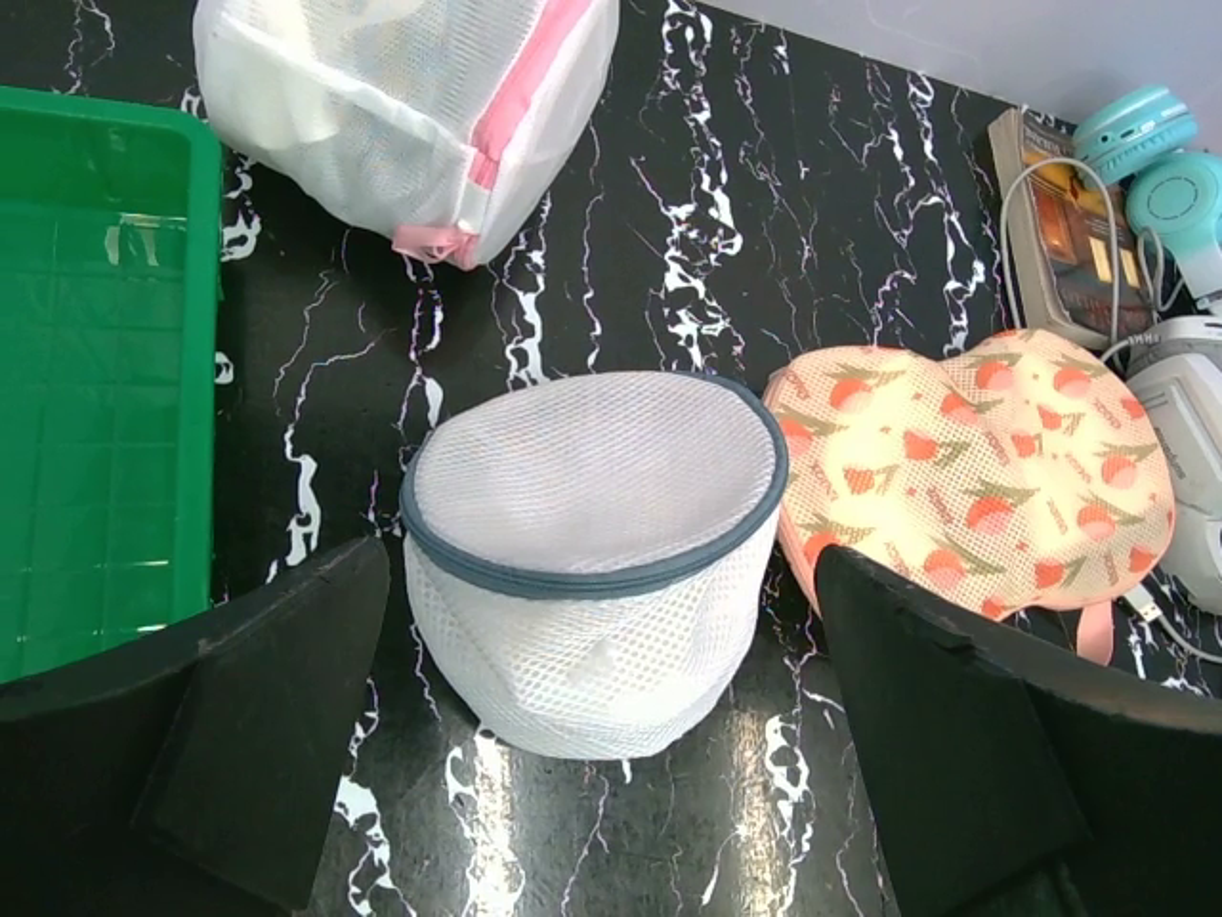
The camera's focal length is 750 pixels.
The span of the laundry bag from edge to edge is 15 centimetres.
